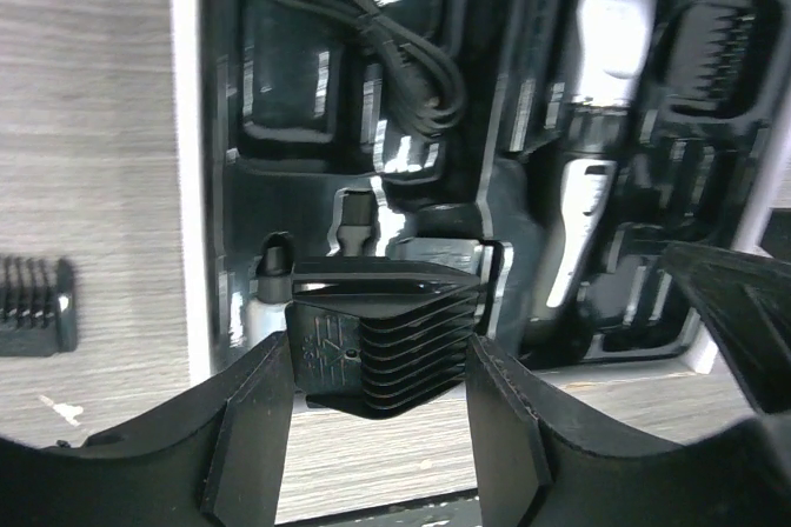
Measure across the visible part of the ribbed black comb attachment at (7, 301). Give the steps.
Real span ≈ 4.4 cm
Endpoints: (7, 255), (7, 355)
Span in pixels = 355 − 255 = 100 px
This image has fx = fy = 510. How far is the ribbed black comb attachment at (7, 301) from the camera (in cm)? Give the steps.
Depth = focal length × real span ÷ span in pixels = 510 × 4.4 ÷ 100 = 22.4 cm
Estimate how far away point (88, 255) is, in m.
0.23
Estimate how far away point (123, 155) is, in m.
0.21
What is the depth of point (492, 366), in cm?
11.1
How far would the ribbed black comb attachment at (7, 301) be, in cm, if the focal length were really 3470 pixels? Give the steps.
Depth = focal length × real span ÷ span in pixels = 3470 × 4.4 ÷ 100 = 152.7 cm
